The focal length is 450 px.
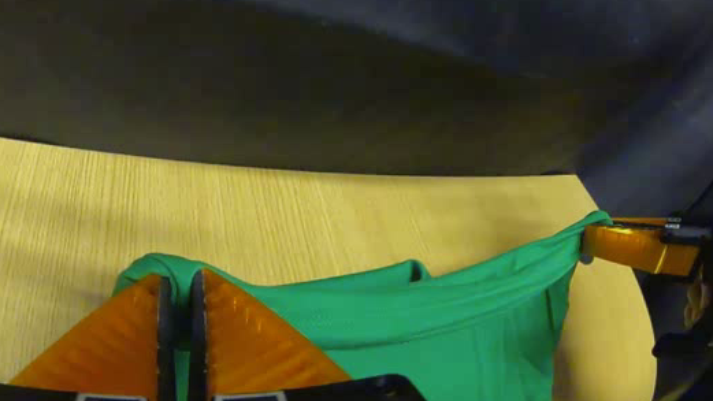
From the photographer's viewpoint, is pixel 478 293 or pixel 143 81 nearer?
pixel 143 81

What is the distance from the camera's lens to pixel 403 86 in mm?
292

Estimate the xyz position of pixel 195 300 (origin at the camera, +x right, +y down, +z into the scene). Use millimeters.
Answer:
(-47, 37, 129)

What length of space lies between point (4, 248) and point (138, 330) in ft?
0.552

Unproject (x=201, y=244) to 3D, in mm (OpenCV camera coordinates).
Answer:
(-96, 34, 268)

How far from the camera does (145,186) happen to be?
27.3 cm

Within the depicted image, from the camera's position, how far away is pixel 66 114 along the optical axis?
23.6 centimetres

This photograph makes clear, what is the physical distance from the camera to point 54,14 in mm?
169

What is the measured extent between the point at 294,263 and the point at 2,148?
0.227 meters

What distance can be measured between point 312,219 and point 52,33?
23.6 centimetres

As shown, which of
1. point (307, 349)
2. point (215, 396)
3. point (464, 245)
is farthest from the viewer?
point (464, 245)

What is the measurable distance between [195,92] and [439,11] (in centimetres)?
16.4

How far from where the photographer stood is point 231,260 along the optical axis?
0.276m

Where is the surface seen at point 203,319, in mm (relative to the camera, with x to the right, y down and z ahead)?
(-41, 41, 119)

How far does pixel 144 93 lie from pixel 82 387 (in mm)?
221

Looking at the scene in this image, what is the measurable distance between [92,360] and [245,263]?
194mm

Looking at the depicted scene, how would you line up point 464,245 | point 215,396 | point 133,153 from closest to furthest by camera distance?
point 215,396 < point 133,153 < point 464,245

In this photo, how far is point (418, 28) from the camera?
0.803 feet

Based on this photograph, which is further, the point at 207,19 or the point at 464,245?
the point at 464,245

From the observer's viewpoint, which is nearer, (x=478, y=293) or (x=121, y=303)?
(x=121, y=303)

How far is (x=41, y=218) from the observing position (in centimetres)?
22.0

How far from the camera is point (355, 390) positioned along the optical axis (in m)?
0.087

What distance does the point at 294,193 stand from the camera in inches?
13.48
